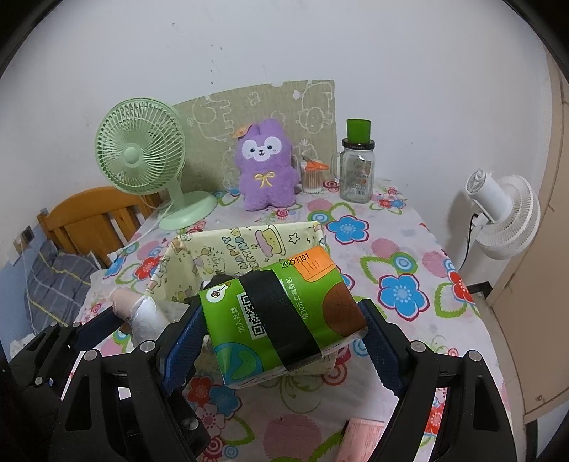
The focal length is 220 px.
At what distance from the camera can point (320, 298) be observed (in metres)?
0.101

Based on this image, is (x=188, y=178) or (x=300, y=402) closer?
(x=300, y=402)

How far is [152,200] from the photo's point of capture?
59.7 centimetres

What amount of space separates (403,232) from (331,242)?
15.0 cm

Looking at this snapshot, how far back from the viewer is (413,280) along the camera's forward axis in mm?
289

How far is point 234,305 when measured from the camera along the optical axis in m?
0.100

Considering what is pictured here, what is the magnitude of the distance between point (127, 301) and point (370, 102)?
24.32 inches

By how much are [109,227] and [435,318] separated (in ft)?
3.398

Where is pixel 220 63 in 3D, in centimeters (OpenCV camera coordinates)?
(-15.6, -44.9, 39.1)

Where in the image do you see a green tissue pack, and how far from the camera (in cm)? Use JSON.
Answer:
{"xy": [284, 313], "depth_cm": 9.8}

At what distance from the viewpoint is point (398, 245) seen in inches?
13.89

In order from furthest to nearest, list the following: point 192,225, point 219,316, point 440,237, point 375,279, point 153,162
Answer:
point 440,237 → point 192,225 → point 153,162 → point 375,279 → point 219,316

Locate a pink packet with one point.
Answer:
[362,437]

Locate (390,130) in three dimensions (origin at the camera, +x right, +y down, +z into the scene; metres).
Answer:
(0.291, -0.308, 0.485)

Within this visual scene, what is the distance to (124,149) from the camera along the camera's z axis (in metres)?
0.308

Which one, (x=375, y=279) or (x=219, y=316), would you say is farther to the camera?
(x=375, y=279)

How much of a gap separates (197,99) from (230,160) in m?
0.203

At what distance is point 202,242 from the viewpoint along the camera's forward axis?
277 millimetres

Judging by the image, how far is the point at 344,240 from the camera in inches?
15.02
